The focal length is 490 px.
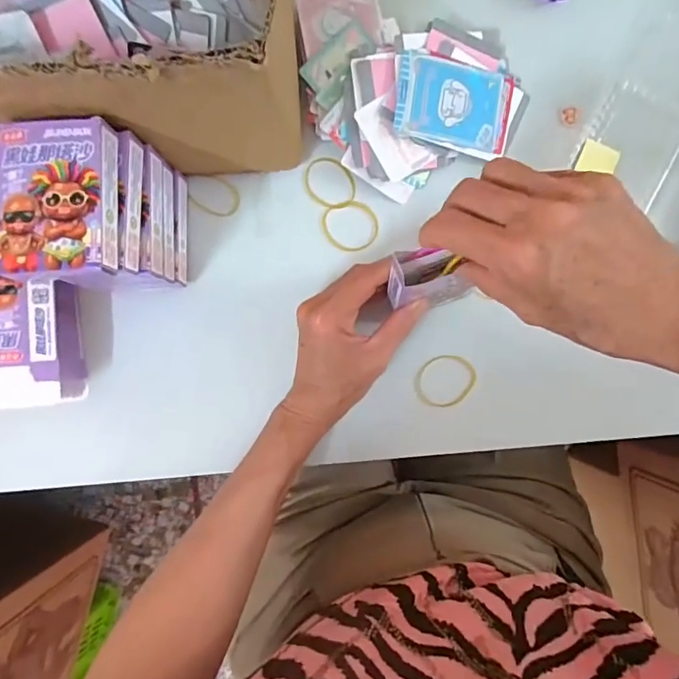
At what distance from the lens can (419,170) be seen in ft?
1.314

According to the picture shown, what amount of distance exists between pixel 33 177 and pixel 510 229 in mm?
272

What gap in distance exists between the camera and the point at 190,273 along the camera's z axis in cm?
40.9

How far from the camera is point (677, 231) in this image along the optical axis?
39.6cm

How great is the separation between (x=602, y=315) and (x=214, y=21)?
1.044 ft

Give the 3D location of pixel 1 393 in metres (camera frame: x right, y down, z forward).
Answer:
(-0.249, 0.040, 0.364)

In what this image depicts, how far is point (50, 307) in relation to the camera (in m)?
0.372

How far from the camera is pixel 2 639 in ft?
2.041

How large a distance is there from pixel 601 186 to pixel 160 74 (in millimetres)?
223

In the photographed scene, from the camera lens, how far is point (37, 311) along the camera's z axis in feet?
1.211

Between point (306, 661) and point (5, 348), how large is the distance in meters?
0.300

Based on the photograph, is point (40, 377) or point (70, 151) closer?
point (70, 151)

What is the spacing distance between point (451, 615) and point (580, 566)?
0.790 feet

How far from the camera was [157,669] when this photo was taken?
0.283m

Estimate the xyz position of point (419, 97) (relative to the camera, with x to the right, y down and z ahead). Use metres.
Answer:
(0.063, -0.190, 0.385)

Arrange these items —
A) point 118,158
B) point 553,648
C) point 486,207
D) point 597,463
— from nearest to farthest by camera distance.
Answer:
point 486,207 → point 553,648 → point 118,158 → point 597,463

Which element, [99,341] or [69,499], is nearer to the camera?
[99,341]

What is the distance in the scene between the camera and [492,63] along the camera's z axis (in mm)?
401

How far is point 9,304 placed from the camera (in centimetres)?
36.6

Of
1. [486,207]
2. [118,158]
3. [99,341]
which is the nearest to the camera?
[486,207]

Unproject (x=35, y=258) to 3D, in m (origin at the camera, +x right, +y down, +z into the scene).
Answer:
(-0.179, -0.048, 0.290)

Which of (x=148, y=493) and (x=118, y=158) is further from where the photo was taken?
(x=148, y=493)

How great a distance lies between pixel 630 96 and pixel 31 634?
94.3 cm
